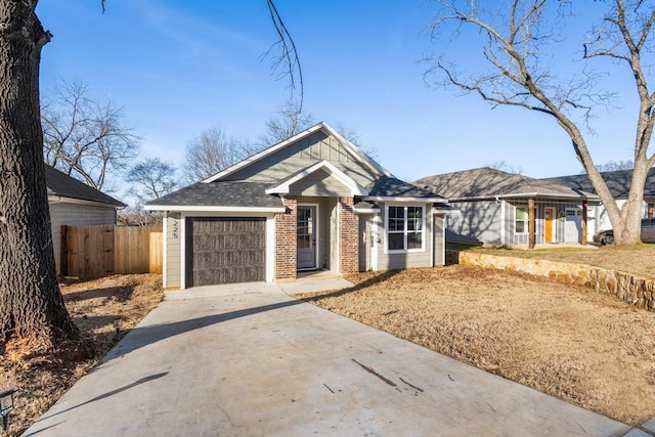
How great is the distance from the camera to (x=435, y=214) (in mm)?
13383

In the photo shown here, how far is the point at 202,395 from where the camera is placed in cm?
376

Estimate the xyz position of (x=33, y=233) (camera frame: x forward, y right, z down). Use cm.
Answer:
(468, -406, 21)

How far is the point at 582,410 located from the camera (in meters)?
3.46

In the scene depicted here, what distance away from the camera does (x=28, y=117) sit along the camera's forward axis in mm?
4715

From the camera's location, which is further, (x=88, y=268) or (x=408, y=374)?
(x=88, y=268)

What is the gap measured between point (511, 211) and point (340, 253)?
11739mm

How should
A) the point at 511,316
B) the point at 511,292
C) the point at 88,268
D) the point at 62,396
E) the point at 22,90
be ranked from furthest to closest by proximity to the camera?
1. the point at 88,268
2. the point at 511,292
3. the point at 511,316
4. the point at 22,90
5. the point at 62,396

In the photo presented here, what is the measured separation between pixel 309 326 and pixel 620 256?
11.1 metres

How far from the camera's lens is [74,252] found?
11398 millimetres

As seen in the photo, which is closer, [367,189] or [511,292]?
[511,292]

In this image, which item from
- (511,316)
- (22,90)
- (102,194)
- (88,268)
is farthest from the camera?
(102,194)

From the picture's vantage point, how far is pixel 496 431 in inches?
122

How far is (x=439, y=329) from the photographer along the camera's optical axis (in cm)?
615

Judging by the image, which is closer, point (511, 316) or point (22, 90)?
point (22, 90)

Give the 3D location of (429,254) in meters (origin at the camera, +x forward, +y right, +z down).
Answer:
(13.26, 3.98, 1.40)

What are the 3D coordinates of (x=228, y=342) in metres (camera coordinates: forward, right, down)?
(5.52, -1.61, 2.02)

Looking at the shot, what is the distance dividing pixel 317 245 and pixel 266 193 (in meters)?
2.97

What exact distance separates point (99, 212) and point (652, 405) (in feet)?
63.5

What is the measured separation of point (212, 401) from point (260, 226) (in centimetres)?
725

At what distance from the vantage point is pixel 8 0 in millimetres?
4398

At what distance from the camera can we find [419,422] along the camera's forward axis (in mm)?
3256

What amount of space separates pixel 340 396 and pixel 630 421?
2.83 m
